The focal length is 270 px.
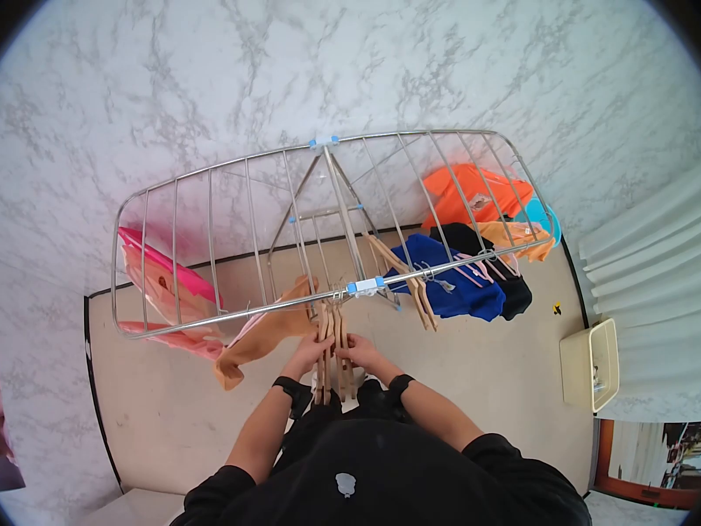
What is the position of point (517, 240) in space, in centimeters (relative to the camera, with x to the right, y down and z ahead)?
(68.4, -10.3, 95.6)

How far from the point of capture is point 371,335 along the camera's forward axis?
4.731 feet

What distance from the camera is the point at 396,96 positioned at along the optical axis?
66.6cm

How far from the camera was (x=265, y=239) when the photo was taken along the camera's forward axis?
4.528ft

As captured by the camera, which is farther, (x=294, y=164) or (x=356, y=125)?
(x=294, y=164)

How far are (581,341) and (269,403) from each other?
6.435ft

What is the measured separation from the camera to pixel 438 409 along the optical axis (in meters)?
0.396

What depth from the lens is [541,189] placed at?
5.004ft

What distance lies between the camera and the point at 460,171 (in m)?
0.997

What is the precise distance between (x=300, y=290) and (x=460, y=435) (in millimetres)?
582

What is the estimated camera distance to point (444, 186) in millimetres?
1093

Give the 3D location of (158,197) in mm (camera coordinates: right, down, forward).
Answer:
(-688, -250, 773)

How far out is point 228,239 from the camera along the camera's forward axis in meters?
1.237

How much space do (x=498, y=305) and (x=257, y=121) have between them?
0.976m

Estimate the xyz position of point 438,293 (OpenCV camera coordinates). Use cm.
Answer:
(37.6, 12.7, 110.5)

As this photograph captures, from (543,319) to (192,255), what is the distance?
241.7 cm

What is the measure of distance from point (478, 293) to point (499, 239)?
23.0 centimetres

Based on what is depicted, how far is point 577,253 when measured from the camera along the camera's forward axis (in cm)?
163.1

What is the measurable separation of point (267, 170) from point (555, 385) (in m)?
2.230

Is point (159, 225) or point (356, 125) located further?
point (159, 225)
